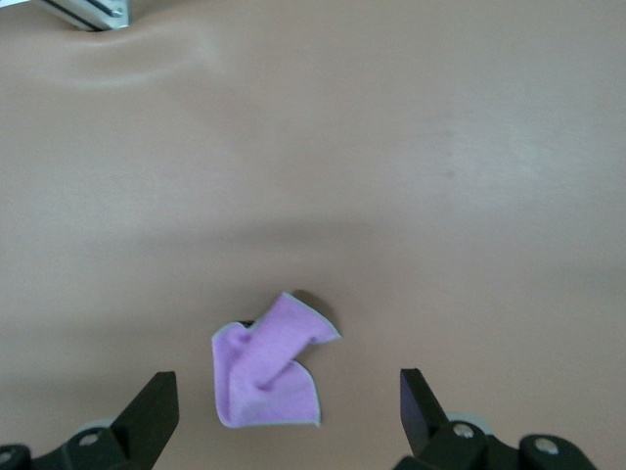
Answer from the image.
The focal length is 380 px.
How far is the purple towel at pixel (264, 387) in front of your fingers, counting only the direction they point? Estimated 30 centimeters.
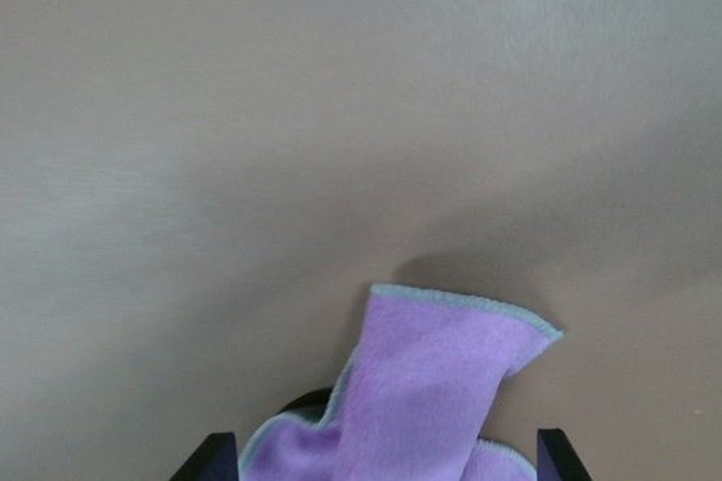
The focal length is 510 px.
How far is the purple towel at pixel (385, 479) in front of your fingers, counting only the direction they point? Estimated 4 centimeters.
